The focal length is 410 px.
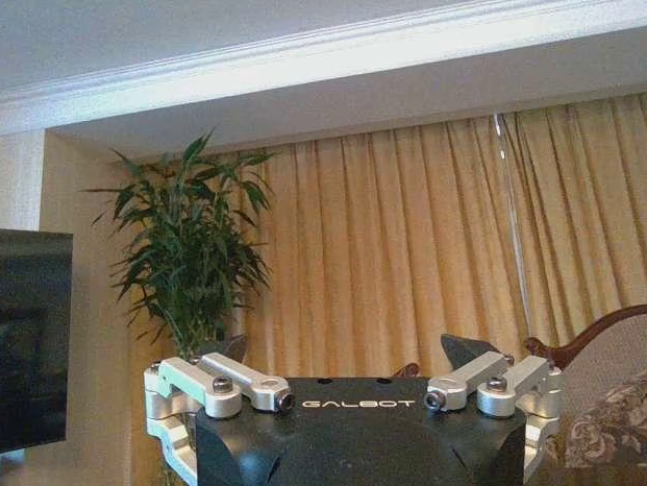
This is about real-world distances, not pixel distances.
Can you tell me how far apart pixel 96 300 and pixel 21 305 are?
634 mm

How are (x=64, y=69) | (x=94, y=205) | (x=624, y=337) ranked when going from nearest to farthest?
(x=624, y=337), (x=64, y=69), (x=94, y=205)

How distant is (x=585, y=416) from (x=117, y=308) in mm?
2531

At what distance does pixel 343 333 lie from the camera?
251.6 cm

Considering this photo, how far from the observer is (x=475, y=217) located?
2.52m

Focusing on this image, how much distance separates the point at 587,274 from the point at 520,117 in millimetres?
1059

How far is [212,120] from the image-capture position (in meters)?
2.29

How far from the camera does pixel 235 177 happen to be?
2278 mm

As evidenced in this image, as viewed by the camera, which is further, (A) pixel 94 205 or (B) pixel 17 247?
(A) pixel 94 205

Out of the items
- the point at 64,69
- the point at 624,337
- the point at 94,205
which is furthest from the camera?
the point at 94,205

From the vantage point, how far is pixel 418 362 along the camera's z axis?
236.1 centimetres

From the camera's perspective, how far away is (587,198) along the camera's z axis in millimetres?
2460

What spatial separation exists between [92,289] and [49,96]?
109.5 centimetres

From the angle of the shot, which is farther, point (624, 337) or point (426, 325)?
point (426, 325)

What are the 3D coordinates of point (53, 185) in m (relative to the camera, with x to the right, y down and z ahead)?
(-1.473, -0.316, 2.230)

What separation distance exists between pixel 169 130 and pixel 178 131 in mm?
52

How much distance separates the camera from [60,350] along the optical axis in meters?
1.86

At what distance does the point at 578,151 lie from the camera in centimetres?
252.2

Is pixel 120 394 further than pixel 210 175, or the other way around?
pixel 120 394

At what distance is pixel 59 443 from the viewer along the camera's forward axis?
208.0 cm

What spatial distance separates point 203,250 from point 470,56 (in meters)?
1.55

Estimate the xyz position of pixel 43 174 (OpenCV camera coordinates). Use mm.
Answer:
(-1489, -363, 2171)

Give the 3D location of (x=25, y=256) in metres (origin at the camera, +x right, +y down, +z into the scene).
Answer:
(-1.355, 0.059, 1.853)
